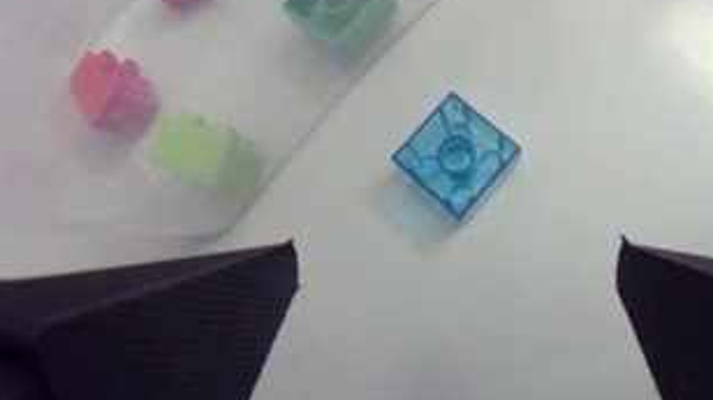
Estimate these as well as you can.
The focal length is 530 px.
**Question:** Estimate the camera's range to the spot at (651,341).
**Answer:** 0.085 metres.

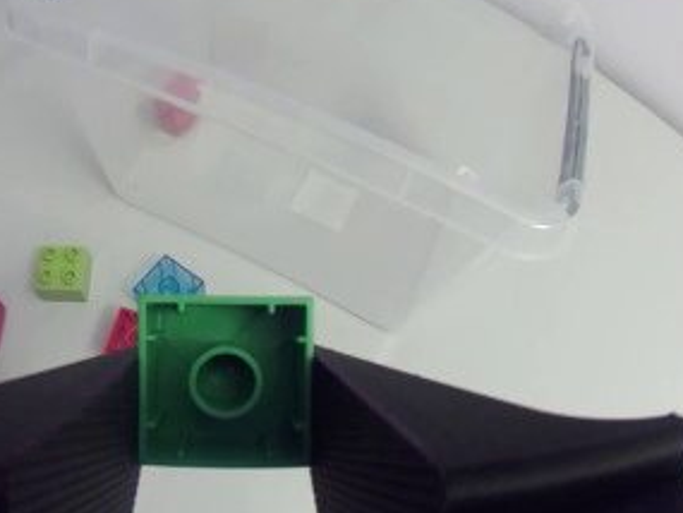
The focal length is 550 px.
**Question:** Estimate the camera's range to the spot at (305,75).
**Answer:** 0.394 metres.

